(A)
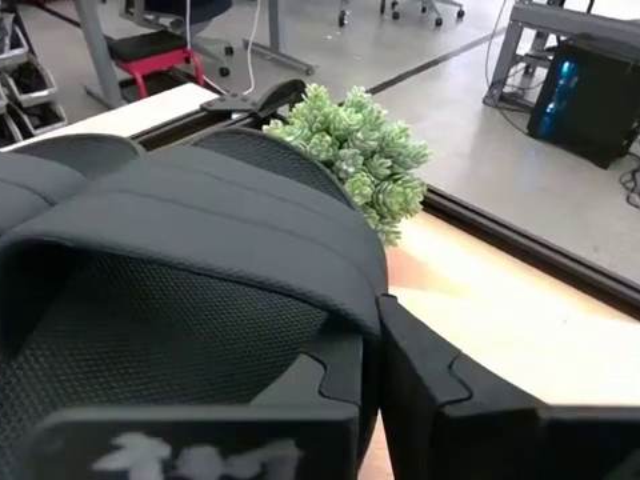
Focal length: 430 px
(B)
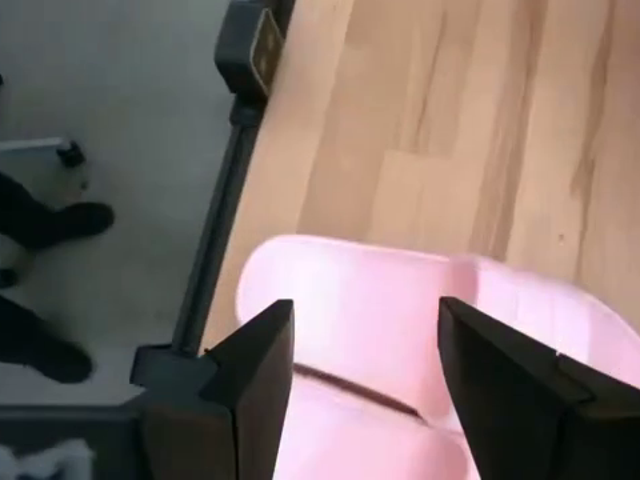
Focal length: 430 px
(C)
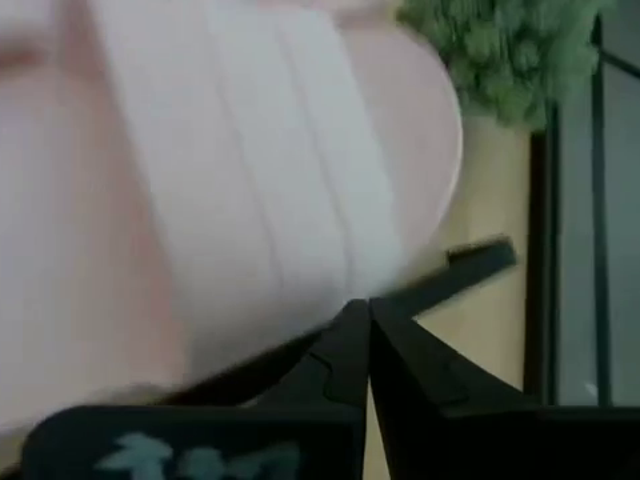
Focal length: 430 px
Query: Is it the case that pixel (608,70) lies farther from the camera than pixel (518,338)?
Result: yes
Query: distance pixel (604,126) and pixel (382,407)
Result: 2.15 m
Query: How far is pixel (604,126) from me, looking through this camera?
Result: 1.79 m
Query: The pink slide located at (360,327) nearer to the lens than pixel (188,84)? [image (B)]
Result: yes
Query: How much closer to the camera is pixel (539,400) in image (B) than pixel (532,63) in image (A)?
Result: 2.37 m
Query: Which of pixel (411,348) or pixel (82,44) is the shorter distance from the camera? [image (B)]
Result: pixel (411,348)
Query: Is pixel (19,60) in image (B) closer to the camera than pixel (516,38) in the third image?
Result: no
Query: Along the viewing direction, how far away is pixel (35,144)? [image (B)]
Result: 1.18 m
